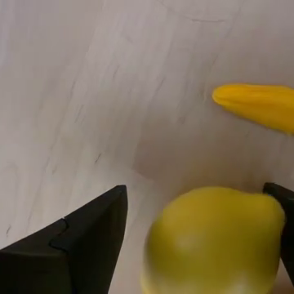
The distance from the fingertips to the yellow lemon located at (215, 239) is 1.2 in.
